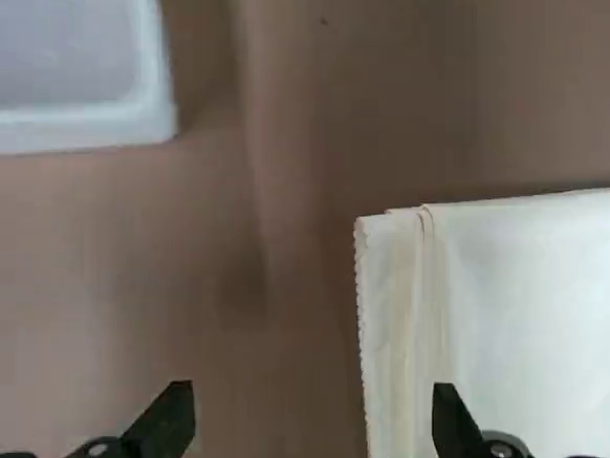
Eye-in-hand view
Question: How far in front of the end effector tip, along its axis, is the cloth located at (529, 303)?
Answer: 4.7in ahead.

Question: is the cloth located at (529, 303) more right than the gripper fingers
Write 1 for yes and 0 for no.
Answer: 1

